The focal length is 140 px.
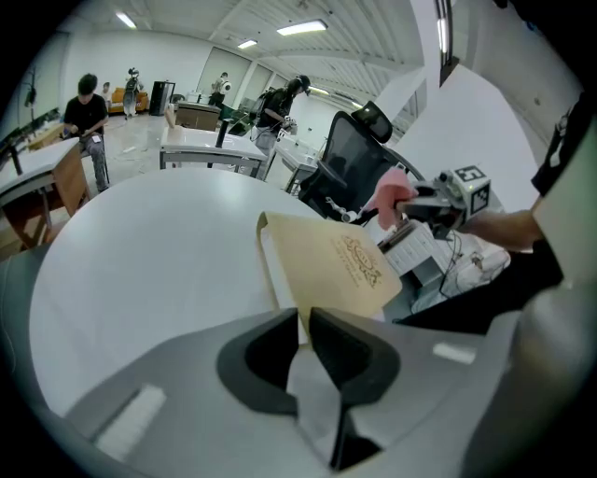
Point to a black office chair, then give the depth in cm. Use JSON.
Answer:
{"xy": [353, 168], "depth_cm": 101.6}

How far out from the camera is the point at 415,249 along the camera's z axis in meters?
1.66

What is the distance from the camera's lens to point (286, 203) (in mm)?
310

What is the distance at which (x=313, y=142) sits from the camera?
453.0 centimetres

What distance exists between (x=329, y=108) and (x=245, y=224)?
6.07 metres

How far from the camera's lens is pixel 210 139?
0.75 m

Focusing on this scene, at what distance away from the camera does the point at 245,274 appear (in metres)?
0.16

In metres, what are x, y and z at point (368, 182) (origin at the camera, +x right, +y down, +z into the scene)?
(0.593, -0.501, 1.149)

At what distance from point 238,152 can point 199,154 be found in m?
0.26

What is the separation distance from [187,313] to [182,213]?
139 millimetres

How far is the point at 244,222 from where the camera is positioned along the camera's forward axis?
215mm

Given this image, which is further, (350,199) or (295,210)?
(350,199)

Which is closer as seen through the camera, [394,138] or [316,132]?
[394,138]

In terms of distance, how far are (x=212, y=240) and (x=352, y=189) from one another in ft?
3.91

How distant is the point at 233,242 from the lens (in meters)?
0.18

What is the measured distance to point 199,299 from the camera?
11.8cm

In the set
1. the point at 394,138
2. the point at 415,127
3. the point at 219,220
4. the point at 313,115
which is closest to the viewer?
the point at 219,220

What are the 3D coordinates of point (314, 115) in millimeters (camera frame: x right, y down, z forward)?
(449, -4632, 4292)
